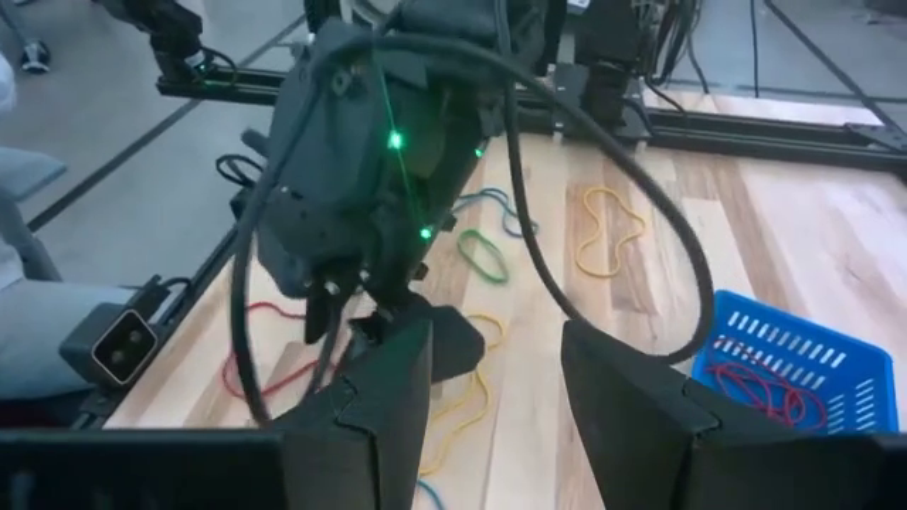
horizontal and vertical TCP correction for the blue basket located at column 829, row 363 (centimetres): right: 26 / down: 13
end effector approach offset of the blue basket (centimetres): 19
